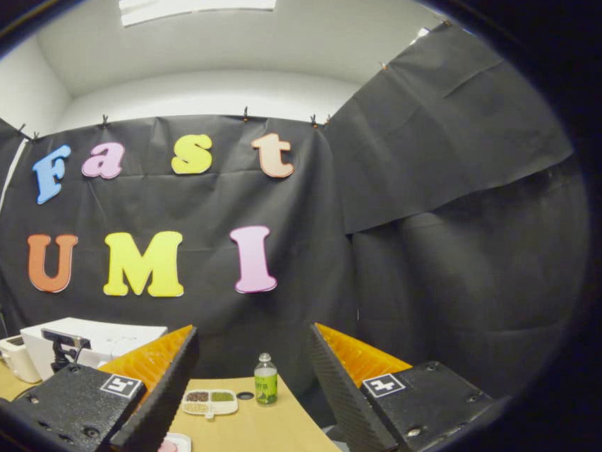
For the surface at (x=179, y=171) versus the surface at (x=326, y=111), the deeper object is the surface at (x=326, y=111).
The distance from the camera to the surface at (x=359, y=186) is 969 millimeters.
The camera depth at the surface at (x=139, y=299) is 710 millimeters.
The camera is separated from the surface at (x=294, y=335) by 835 millimeters.
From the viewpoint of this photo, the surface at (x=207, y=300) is 783 millimeters away.
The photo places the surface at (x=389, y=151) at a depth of 814 millimeters.
